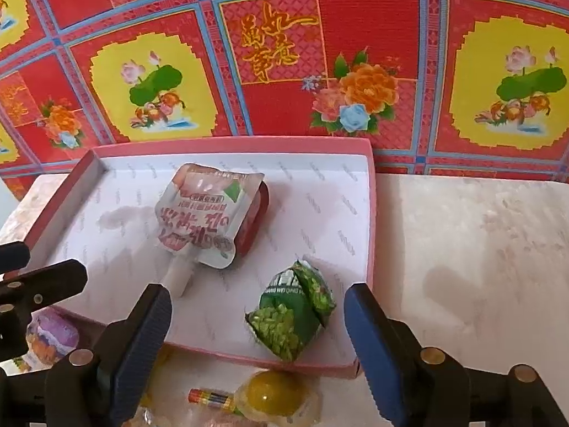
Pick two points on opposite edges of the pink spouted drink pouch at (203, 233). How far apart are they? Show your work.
Actual span ≈ 6.7 cm
Edge pixels: (160, 227), (251, 240)
Span in pixels = √((251 − 160)² + (240 − 227)²) = 92 px
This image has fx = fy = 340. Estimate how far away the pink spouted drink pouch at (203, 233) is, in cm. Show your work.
Depth = focal length × actual span / span in pixels = 340 × 6.7 / 92 = 24.8 cm
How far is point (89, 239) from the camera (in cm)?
27.8
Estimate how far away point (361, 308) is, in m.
0.097
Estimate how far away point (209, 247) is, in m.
0.227
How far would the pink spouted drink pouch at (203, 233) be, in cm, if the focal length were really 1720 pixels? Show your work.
Depth = focal length × actual span / span in pixels = 1720 × 6.7 / 92 = 125.3 cm
